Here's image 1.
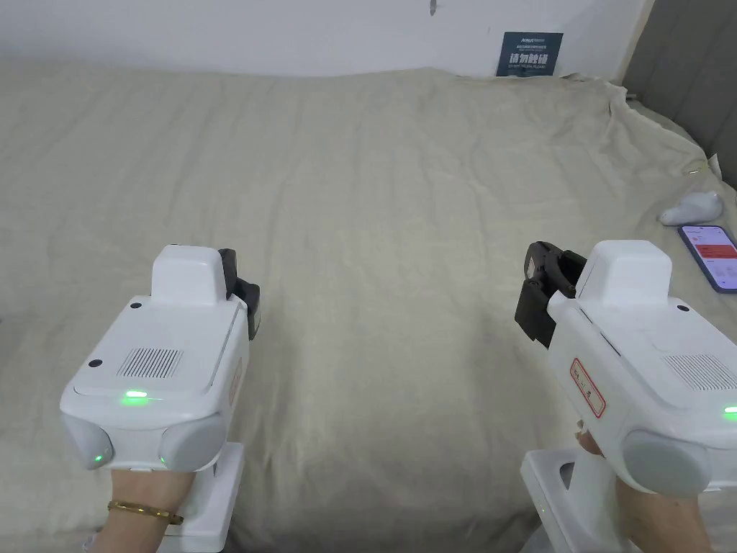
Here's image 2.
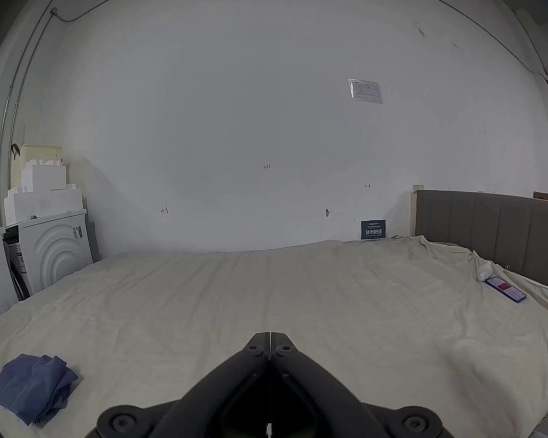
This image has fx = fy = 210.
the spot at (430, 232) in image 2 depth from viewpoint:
100.9 centimeters
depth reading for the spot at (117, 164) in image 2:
116.1 centimeters
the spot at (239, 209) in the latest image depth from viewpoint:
122.7 centimeters
